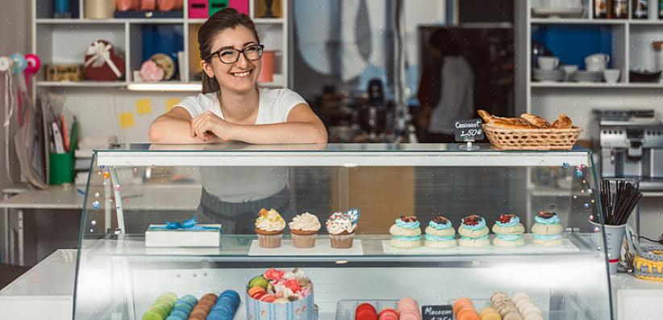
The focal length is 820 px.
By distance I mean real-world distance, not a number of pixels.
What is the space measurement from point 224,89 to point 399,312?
97 cm

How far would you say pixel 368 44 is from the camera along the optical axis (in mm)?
7941

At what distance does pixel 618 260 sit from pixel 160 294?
4.79 feet

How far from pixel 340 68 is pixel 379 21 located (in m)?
0.61

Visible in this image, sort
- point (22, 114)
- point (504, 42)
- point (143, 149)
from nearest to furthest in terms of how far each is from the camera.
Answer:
point (143, 149) → point (22, 114) → point (504, 42)

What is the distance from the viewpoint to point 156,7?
203 inches

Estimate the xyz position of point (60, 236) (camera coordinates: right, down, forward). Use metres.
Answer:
(-1.82, 0.51, 5.52)

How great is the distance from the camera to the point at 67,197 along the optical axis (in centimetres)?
472

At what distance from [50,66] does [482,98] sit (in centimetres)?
381

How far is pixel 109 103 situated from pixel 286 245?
344cm

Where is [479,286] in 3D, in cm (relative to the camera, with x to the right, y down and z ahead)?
(45, 38, 249)

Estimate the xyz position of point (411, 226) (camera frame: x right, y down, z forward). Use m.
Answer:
(0.23, 0.19, 2.39)

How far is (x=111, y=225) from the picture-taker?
7.98 ft

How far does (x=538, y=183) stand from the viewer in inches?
97.3

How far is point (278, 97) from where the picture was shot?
2920 millimetres

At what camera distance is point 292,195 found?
2.44 meters

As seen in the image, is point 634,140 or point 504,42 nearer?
point 634,140

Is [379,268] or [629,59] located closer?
[379,268]

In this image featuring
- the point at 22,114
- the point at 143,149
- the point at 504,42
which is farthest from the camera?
the point at 504,42

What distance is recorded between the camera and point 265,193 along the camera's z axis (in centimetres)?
247

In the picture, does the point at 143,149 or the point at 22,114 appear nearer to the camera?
the point at 143,149

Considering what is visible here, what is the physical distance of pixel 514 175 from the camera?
7.97 ft

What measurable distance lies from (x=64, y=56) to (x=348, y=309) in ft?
11.9
